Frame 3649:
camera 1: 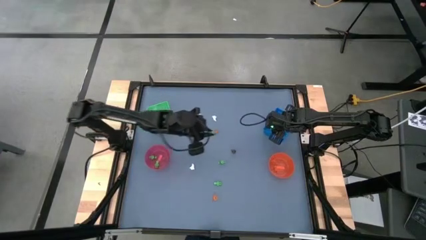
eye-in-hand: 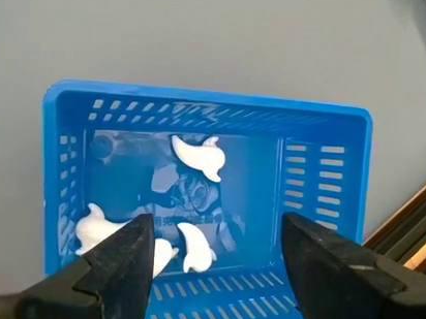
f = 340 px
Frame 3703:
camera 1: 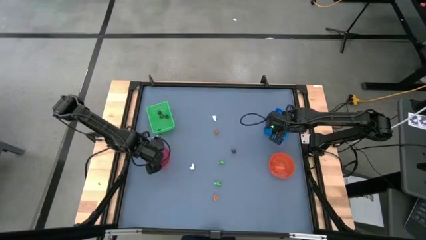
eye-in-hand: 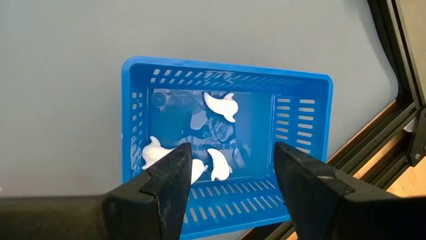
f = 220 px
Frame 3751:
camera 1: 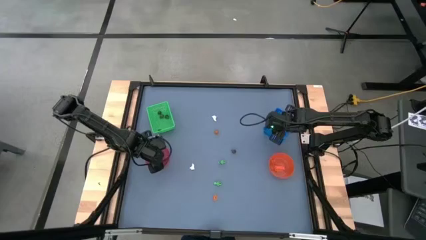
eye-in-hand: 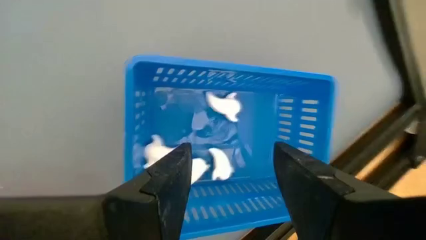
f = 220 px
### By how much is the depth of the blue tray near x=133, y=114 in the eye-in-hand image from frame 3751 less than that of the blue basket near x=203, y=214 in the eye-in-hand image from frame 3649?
8.1 centimeters

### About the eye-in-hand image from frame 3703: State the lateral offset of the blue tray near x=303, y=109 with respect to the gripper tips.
6.9 centimeters right

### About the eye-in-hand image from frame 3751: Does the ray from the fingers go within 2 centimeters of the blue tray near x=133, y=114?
nope

